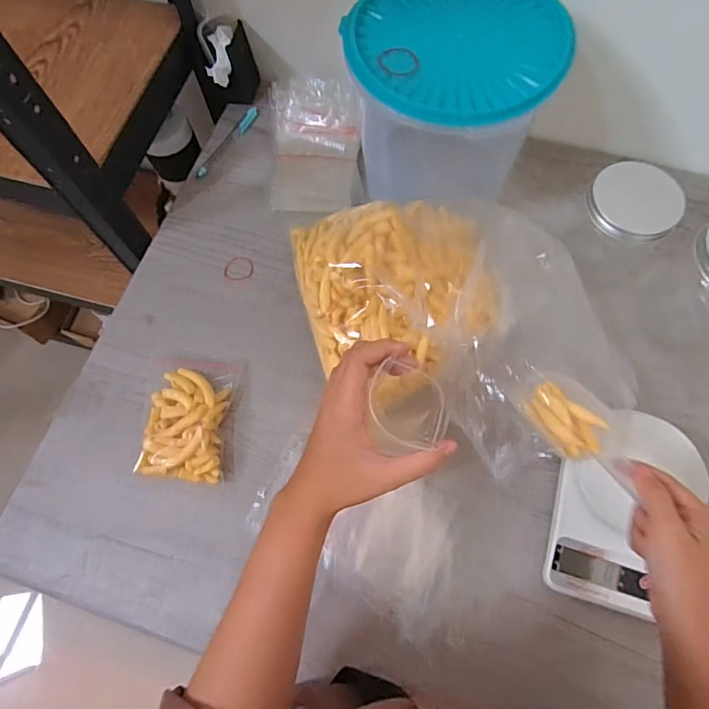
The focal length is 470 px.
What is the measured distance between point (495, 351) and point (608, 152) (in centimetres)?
34.3

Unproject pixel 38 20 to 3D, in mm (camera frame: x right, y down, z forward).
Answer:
(-409, -432, 607)

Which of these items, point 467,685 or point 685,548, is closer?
point 685,548

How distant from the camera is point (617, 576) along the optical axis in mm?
424

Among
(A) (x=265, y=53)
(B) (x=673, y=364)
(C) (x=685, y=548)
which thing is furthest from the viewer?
(A) (x=265, y=53)

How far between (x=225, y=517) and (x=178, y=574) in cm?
6.5

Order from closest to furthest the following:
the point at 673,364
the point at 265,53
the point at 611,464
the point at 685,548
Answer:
the point at 685,548 → the point at 611,464 → the point at 673,364 → the point at 265,53

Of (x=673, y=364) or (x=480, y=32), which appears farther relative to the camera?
(x=673, y=364)

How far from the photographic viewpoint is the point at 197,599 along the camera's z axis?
441mm

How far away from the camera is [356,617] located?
16.64 inches

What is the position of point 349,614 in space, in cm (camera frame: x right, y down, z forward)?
(-0.4, 23.5, 42.4)

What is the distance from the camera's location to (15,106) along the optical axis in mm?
397

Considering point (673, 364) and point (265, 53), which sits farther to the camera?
point (265, 53)

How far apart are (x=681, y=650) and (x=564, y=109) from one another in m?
0.58

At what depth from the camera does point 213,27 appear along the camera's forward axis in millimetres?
606

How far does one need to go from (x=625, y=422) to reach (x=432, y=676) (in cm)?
28.6

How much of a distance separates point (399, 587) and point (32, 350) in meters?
1.66

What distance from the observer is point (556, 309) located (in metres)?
0.47

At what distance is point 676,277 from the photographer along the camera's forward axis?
1.759 feet

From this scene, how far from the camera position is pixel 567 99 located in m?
0.59

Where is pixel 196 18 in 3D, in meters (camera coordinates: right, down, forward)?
(-0.205, -0.436, 0.607)

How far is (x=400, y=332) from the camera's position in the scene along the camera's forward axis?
1.507 feet

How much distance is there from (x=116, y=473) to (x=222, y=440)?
0.11 meters
